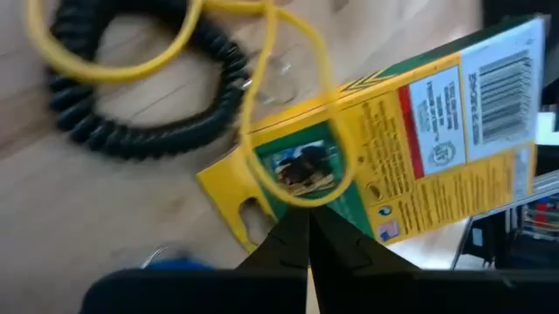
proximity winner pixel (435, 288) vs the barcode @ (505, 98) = pixel (435, 288)
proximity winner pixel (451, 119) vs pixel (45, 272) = pixel (45, 272)
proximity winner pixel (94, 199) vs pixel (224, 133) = pixel (94, 199)
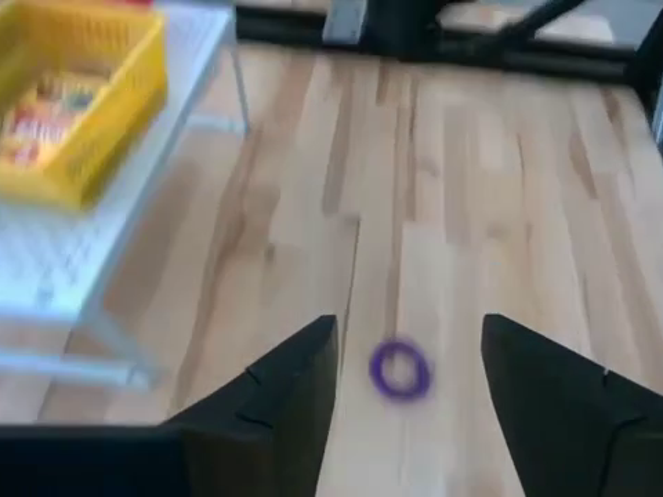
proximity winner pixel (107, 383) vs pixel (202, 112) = pixel (107, 383)
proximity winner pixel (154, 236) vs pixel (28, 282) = pixel (28, 282)
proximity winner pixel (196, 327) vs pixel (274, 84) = pixel (196, 327)
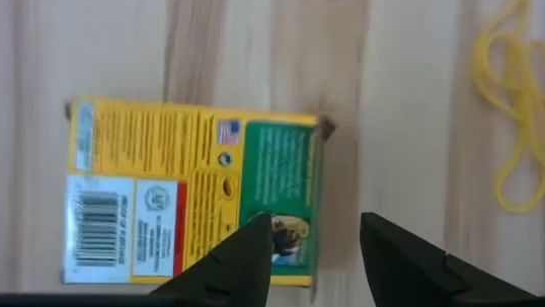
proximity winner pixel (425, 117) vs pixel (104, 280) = pixel (104, 280)
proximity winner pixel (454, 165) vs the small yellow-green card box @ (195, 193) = the small yellow-green card box @ (195, 193)
